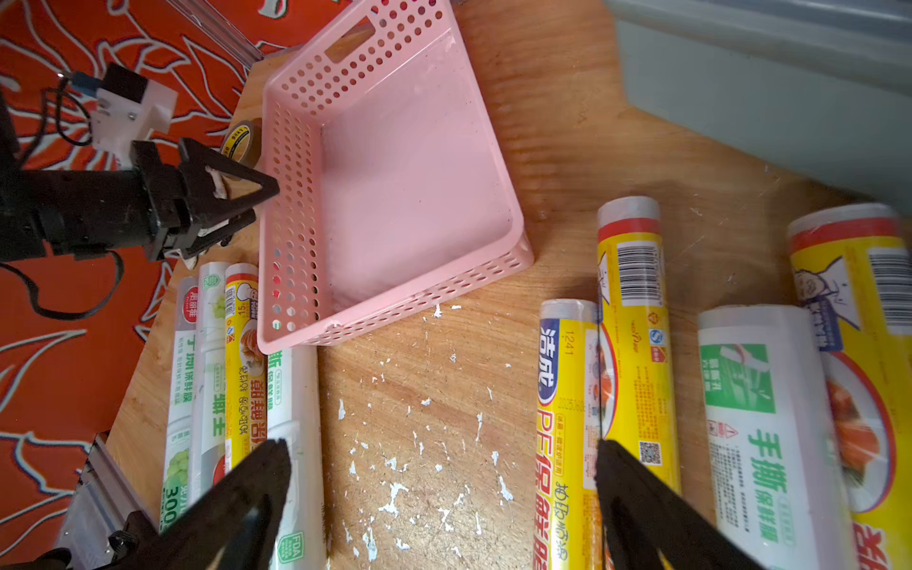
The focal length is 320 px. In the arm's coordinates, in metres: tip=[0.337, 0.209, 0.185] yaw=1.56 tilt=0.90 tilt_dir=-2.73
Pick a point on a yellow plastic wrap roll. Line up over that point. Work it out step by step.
Yellow plastic wrap roll: pixel (568, 419)
Where the gripper would land: (545, 429)
Gap right in the picture ≈ 0.016 m
Gap up in the picture ≈ 0.006 m
Picture right, in the arm's axes = (cos(yaw), sin(yaw)) = (cos(1.56), sin(1.56)) = (0.011, 1.000)
Picture up, in the arm's axes = (-sin(yaw), cos(yaw)) = (-1.000, 0.011)
Move = gap right * picture right + gap up * picture up = 0.016 * (0.011, 1.000) + 0.006 * (-1.000, 0.011) = (-0.006, 0.016) m
Target = tip + move = (0.337, 0.209) + (-0.006, 0.016) = (0.331, 0.225) m
Length of the move = sqrt((-0.006)^2 + 0.016^2) = 0.017 m
Lined up before the move (within 0.02 m)? 0.017 < 0.02, so yes
